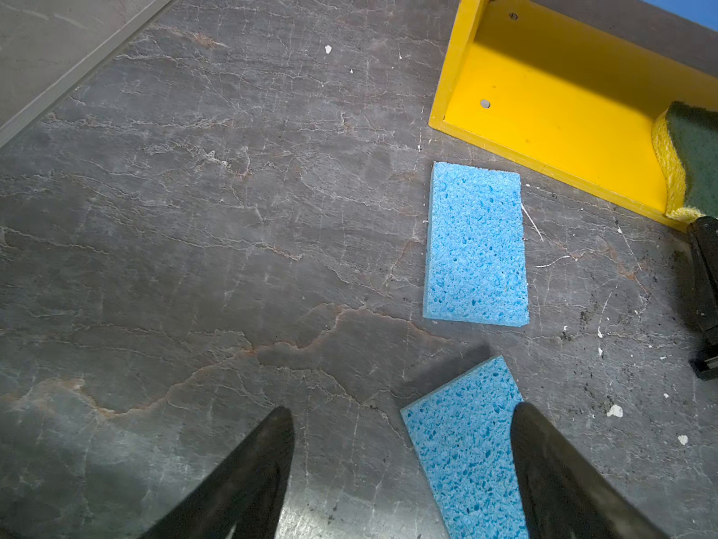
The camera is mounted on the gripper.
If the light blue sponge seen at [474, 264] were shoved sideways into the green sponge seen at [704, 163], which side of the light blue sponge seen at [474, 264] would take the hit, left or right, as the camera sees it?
Right.

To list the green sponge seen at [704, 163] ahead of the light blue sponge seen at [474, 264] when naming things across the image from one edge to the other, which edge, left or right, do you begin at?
Right.

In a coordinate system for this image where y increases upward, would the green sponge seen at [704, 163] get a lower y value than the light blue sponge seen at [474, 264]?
No.

